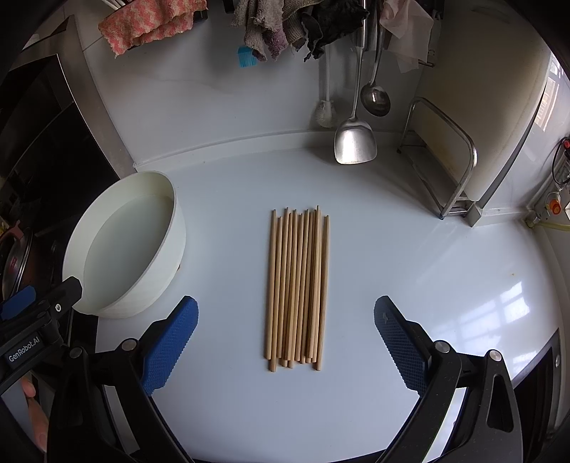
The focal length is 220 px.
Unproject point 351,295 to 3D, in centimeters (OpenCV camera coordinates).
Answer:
(8.9, 7.3, 28.5)

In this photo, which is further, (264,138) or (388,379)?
(264,138)

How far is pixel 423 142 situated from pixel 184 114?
55.3 cm

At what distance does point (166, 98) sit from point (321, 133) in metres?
0.344

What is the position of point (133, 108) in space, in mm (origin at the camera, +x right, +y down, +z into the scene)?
(-326, -285, 316)

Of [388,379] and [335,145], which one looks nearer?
[388,379]

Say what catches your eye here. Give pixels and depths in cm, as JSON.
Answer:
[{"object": "brush", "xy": [325, 112], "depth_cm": 38.7}, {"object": "metal rack", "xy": [449, 170], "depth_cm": 31.7}, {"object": "ladle", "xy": [376, 97], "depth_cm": 31.5}, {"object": "basin", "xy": [129, 246], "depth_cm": 32.2}, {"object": "steel spatula", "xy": [354, 142], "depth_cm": 37.9}]

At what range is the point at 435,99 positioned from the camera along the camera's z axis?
29.2 centimetres

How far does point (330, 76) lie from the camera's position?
0.329 meters

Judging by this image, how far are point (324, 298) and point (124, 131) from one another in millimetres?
544

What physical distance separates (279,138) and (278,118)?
0.046 m

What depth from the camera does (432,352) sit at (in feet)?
0.204

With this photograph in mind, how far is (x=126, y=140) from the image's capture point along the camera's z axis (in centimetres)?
37.5

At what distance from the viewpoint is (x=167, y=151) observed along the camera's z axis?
0.432 metres

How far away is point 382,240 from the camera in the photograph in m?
0.327

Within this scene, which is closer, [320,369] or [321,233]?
[320,369]

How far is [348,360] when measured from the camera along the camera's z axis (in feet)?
0.782

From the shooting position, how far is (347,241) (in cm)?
33.2
